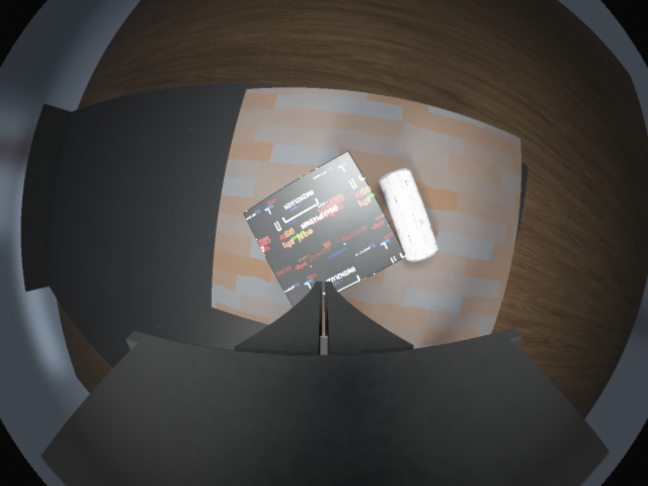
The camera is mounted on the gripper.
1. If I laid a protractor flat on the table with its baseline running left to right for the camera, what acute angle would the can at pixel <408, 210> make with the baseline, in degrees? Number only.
69
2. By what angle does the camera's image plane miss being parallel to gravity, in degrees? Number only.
81
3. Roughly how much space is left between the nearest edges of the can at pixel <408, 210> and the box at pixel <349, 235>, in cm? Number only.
3.4
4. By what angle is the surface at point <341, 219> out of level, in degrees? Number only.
0
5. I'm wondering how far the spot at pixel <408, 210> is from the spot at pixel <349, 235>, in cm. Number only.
19.8
